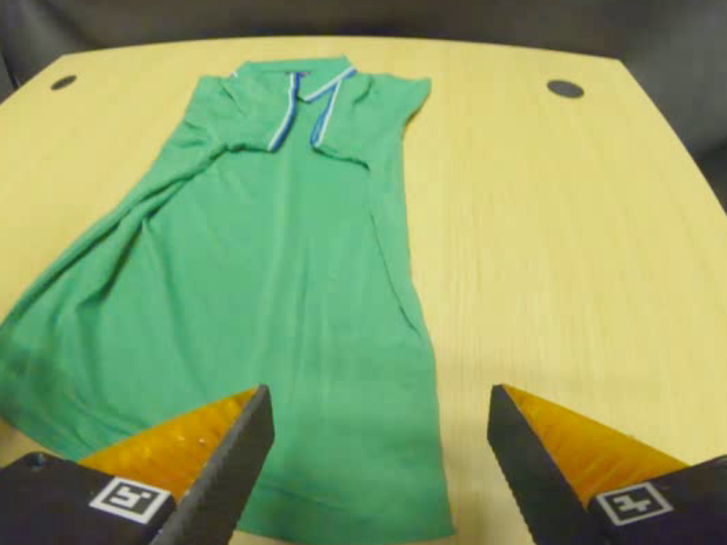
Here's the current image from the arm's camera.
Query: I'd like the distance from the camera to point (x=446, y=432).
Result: 261 mm
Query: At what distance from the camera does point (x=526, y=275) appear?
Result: 336 mm
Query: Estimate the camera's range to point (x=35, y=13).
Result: 612 mm
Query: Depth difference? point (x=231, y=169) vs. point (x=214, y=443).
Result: 307 mm
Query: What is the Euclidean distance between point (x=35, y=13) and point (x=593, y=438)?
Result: 1170 mm
